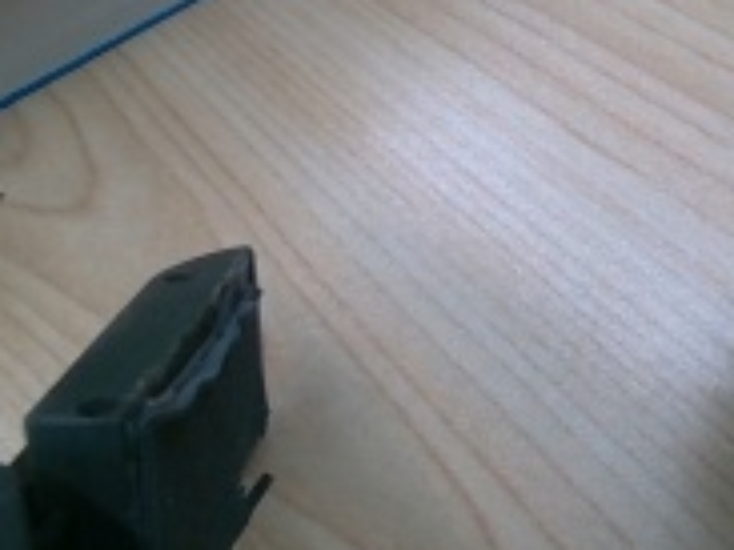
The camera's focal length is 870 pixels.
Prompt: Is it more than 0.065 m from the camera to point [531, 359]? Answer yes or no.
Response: yes

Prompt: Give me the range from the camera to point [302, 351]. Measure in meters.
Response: Somewhere near 0.113 m.

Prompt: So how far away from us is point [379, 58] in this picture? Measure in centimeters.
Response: It's 13.5 cm away.

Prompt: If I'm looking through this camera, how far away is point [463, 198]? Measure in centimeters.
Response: Depth: 12.2 cm.

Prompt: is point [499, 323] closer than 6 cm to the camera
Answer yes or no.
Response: no

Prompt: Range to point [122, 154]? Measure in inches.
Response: 5.1 in from the camera.

